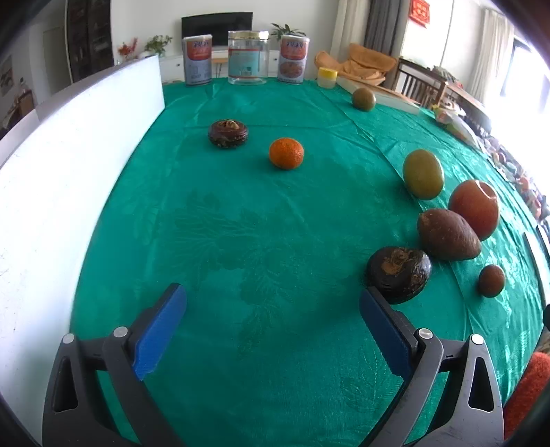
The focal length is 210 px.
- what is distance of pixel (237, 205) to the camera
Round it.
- 16 centimeters
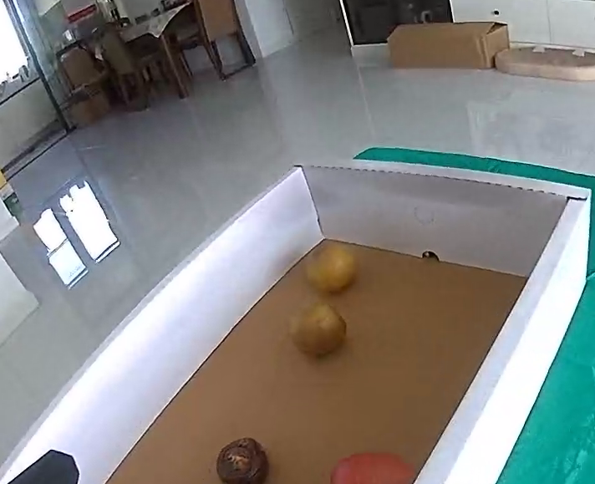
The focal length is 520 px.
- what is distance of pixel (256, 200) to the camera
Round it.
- 51 centimeters
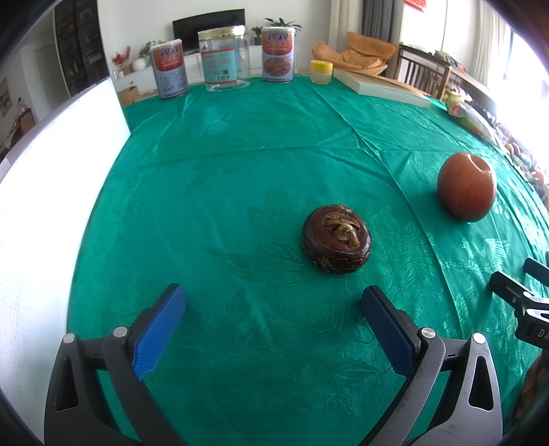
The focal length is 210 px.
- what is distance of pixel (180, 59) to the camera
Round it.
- 28 centimeters
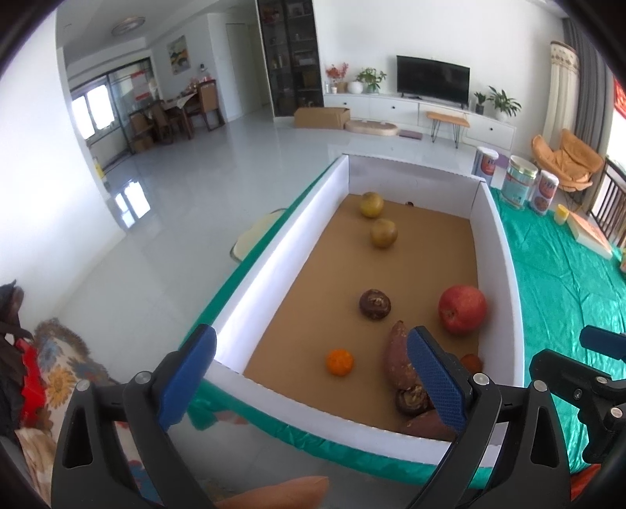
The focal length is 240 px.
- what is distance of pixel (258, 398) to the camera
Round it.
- 16 centimeters
